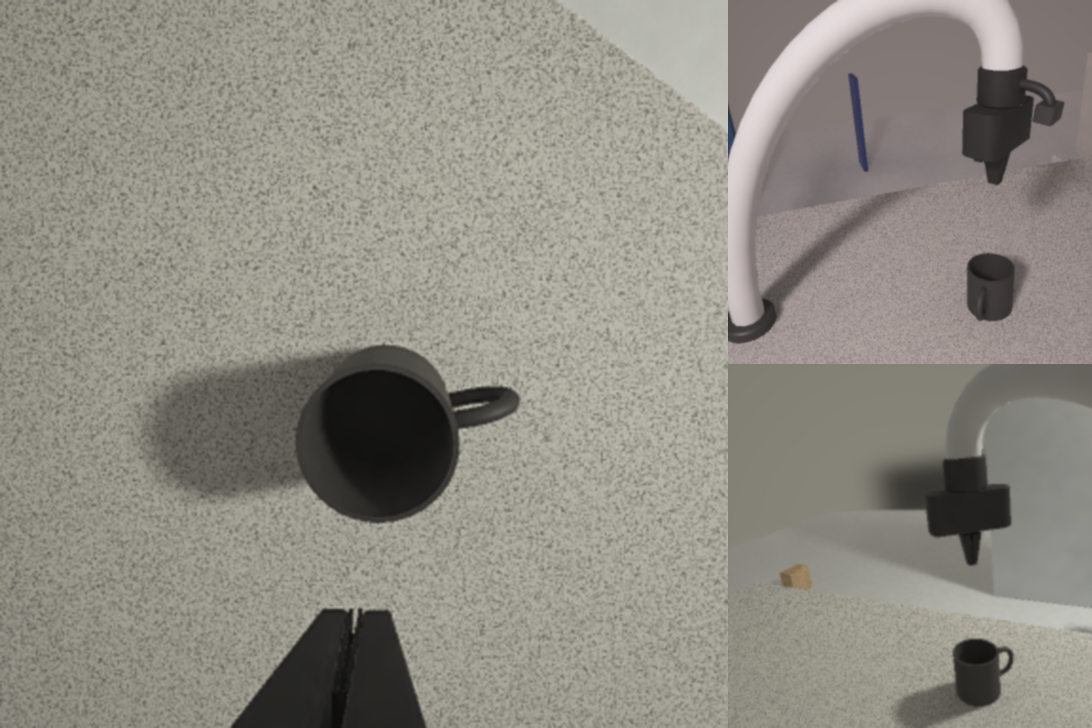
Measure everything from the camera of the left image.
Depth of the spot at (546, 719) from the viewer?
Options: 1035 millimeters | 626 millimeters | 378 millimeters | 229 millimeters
378 millimeters
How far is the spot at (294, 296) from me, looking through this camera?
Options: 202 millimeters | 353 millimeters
353 millimeters
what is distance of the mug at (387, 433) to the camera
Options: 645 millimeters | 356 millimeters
356 millimeters
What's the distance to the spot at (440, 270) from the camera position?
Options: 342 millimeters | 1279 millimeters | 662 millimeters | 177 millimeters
342 millimeters
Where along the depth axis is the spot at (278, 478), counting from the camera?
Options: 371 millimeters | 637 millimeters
371 millimeters
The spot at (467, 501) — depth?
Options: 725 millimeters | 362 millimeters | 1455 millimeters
362 millimeters
